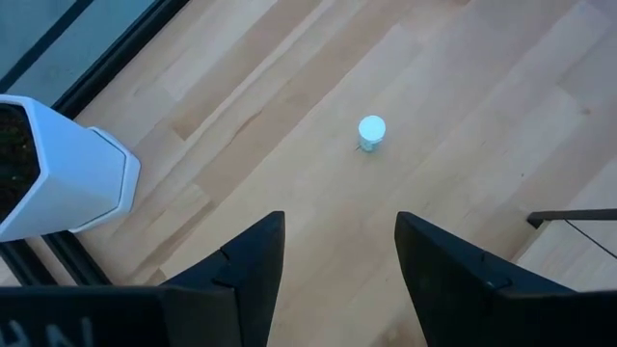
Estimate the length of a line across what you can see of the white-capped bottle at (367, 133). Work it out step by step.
Actual size ≈ 2.5 cm
Endpoints: (359, 133), (384, 133)
Apparent size = 384 - 359 = 25 px
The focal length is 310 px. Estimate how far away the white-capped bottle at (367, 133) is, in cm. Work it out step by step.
Distance from the camera = focal length · actual size / apparent size = 310 · 2.5 / 25 = 31.0 cm
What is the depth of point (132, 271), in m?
0.39
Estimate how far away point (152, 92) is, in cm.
42.3
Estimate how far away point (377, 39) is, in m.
0.39
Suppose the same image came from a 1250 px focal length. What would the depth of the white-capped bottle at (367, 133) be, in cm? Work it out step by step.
Distance from the camera = focal length · actual size / apparent size = 1250 · 2.5 / 25 = 125.0 cm
